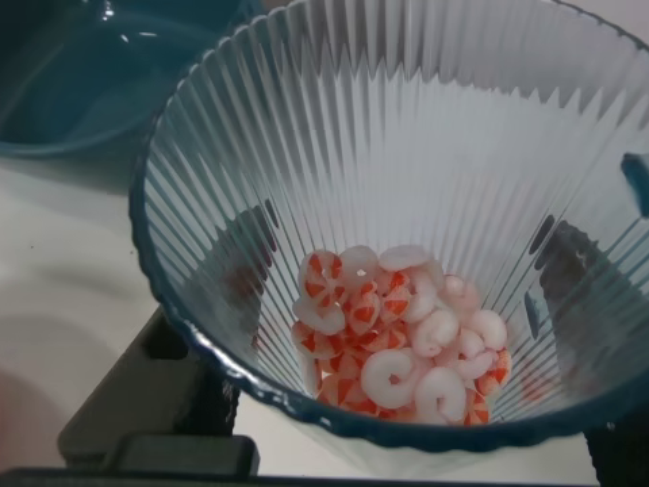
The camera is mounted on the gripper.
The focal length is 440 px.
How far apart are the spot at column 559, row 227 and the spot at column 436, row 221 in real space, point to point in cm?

4.4 cm

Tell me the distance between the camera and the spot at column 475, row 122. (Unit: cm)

13.3 cm

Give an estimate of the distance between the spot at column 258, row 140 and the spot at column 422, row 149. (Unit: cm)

5.5 cm

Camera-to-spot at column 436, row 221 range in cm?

15.6 cm

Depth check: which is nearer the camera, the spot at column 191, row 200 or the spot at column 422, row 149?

The spot at column 191, row 200

